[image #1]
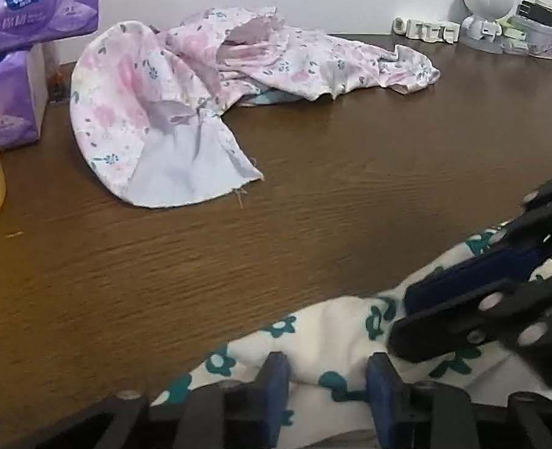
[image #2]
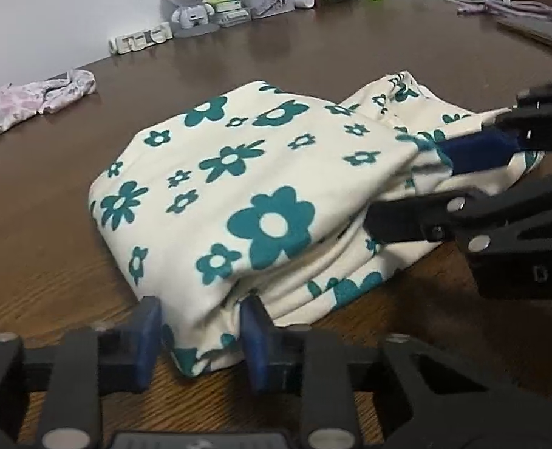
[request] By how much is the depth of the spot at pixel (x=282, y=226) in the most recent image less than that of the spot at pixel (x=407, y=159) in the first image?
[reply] 0.159 m.
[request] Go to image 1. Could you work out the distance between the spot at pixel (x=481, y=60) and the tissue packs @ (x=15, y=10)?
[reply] 0.595 m.
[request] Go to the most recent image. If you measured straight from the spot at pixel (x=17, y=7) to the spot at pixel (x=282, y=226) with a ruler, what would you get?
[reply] 0.687 m.
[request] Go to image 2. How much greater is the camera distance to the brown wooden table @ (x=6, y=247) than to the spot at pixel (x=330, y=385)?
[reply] 0.172 m.
